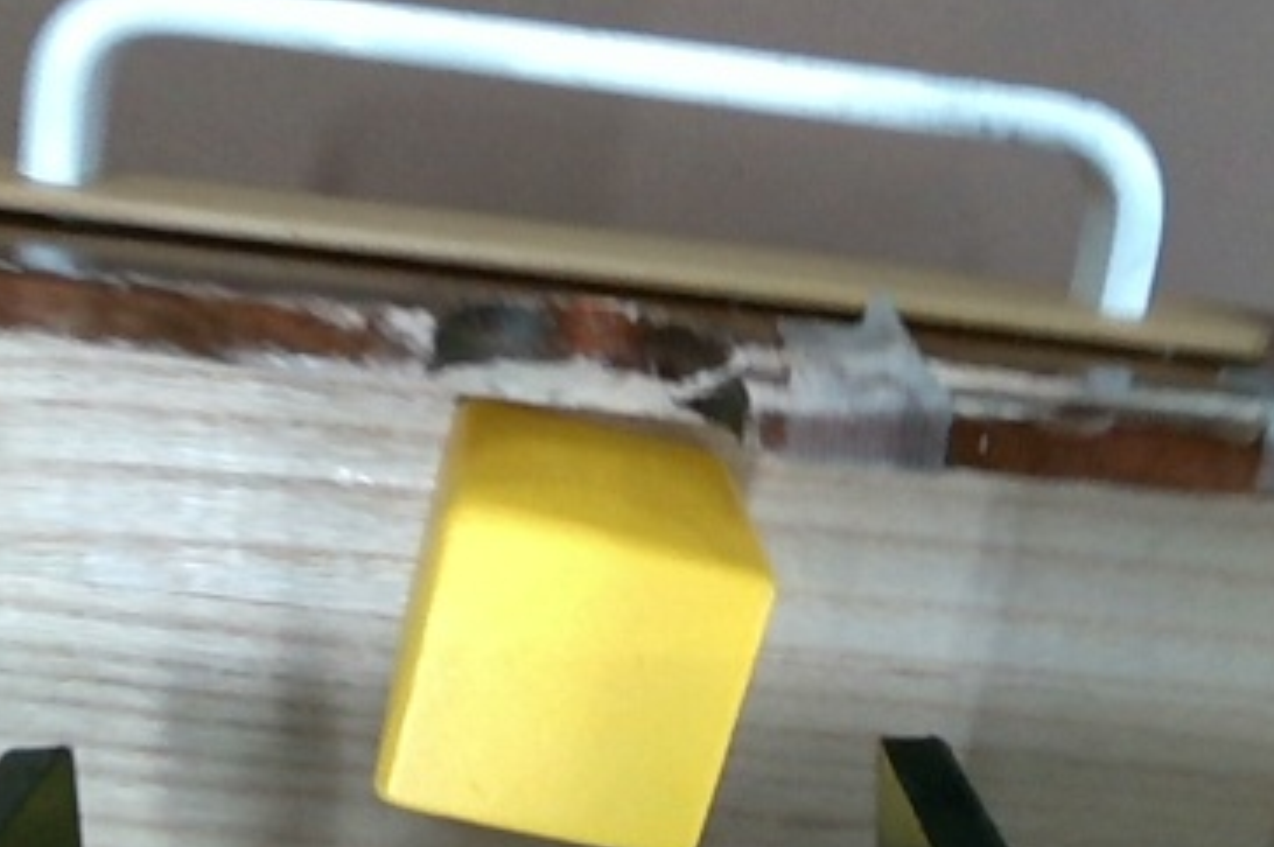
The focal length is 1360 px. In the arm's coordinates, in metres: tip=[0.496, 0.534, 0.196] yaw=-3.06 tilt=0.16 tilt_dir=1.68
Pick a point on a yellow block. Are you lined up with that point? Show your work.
Yellow block: at (579, 621)
Going straight down, the gripper lands at: (486, 674)
Gap right in the image ≈ 0.013 m
Gap up in the image ≈ 0.008 m
Image right, in the arm's axes = (cos(yaw), sin(yaw)) = (cos(-3.06), sin(-3.06)) = (-0.997, -0.082)
Image up, in the arm's axes = (-sin(yaw), cos(yaw)) = (0.082, -0.997)
Move = gap right * image right + gap up * image up = 0.013 * (-0.997, -0.082) + 0.008 * (0.082, -0.997) = (-0.012, -0.009) m
Goal = tip + move = (0.496, 0.534) + (-0.012, -0.009) = (0.484, 0.525) m
Distance to move = sqrt((-0.012)^2 + (-0.009)^2) = 0.015 m
Lined up (within 0.02 m)? 0.015 < 0.02, so yes
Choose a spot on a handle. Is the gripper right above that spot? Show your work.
Handle: at (596, 78)
Going straight down, the gripper lands at: (486, 674)
Gap right in the image ≈ 0.016 m
Gap up in the image ≈ 0.077 m
Image right, in the arm's axes = (cos(yaw), sin(yaw)) = (cos(-3.06), sin(-3.06)) = (-0.997, -0.082)
Image up, in the arm's axes = (-sin(yaw), cos(yaw)) = (0.082, -0.997)
Move = gap right * image right + gap up * image up = 0.016 * (-0.997, -0.082) + 0.077 * (0.082, -0.997) = (-0.010, -0.078) m
Goal = tip + move = (0.496, 0.534) + (-0.010, -0.078) = (0.486, 0.456) m
Distance to move = sqrt((-0.010)^2 + (-0.078)^2) = 0.079 m
Lined up (within 0.02 m)? 0.079 >= 0.02, so no
